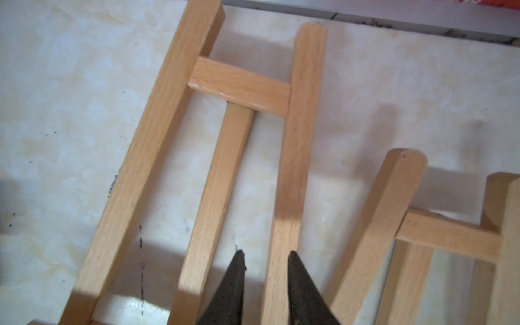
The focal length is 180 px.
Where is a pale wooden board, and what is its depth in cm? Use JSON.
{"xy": [311, 37], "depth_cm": 11.6}
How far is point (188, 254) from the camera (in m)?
0.14
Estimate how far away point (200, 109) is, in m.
0.15
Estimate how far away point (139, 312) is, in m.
0.15
